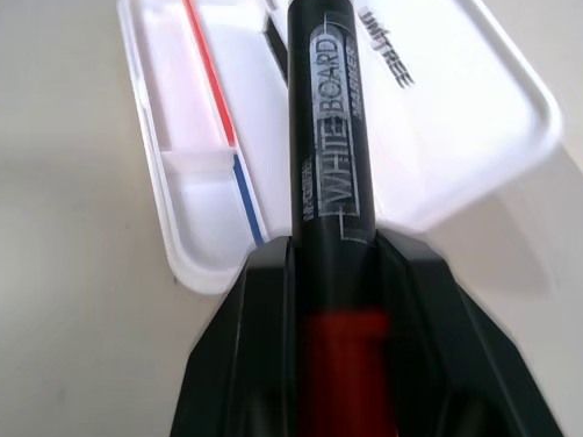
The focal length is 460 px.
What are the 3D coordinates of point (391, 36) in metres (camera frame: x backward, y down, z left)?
(-0.228, -0.092, -0.051)

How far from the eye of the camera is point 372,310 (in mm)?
81

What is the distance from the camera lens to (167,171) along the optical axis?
21.7cm

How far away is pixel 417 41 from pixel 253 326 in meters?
0.194

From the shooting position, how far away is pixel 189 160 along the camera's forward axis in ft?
0.702

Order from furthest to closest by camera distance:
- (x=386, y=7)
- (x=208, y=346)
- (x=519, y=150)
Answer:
(x=386, y=7)
(x=519, y=150)
(x=208, y=346)

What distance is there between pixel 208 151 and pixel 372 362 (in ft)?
0.512

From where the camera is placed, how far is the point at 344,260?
86 millimetres

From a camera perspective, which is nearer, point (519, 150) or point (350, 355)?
point (350, 355)

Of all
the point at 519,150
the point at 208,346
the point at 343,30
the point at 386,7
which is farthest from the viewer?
the point at 386,7

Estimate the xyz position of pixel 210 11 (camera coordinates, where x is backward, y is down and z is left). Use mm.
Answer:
(-285, -131, 51)

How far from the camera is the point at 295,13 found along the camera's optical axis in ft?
0.391

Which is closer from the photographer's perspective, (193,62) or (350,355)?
(350,355)

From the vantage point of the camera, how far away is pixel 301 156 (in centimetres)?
10.0

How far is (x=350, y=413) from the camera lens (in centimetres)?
7.4

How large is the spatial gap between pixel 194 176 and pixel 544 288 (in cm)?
19.8

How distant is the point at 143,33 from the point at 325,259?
0.228 meters

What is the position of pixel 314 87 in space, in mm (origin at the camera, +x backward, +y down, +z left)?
(-105, -30, -5)

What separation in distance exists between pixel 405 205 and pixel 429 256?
132mm

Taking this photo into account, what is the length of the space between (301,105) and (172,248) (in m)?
0.110

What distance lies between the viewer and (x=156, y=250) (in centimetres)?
20.5

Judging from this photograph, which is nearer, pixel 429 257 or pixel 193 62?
pixel 429 257

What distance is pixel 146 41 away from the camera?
0.850ft
